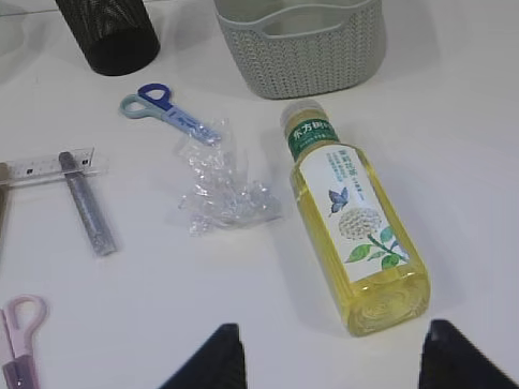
Q: What distance along the pointing axis separates the jaws from the basket at (300, 43)?
A: 22.9 cm
B: 38.3 cm
C: 64.0 cm
A: B
Q: left/right distance from the fingertips to the bottle at (376, 275)
A: right: 3.2 cm
B: left: 3.2 cm
A: A
Q: Estimate the left/right move needed to align the gripper with the basket at (300, 43). Use cm.
A: left: 1.8 cm
